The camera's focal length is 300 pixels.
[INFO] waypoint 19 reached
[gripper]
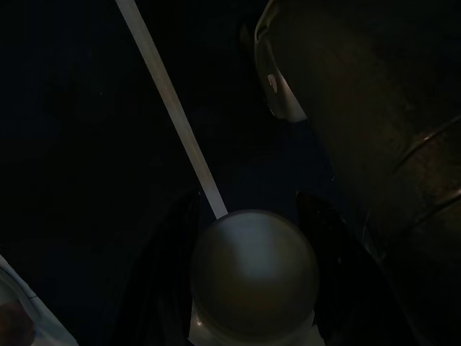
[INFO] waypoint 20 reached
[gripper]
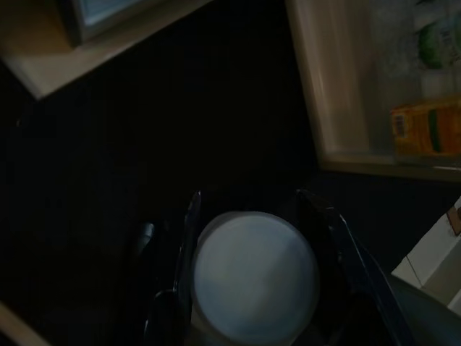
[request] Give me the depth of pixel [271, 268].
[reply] 8.1 centimetres
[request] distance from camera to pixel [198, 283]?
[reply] 7.7 centimetres
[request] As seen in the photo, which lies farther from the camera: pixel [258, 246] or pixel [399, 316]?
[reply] pixel [258, 246]
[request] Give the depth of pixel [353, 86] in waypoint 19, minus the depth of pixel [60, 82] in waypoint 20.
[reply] -35.6 centimetres
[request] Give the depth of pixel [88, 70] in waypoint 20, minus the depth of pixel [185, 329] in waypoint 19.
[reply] 39.4 centimetres
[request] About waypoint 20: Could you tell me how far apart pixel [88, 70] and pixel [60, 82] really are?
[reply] 4.5 centimetres
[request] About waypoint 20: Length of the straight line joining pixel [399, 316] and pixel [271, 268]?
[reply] 3.1 centimetres
